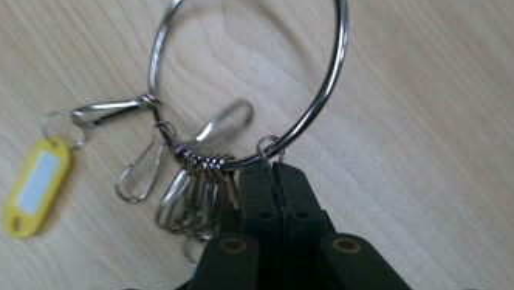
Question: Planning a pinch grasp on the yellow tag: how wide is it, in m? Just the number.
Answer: 0.018

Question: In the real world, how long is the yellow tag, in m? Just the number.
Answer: 0.048

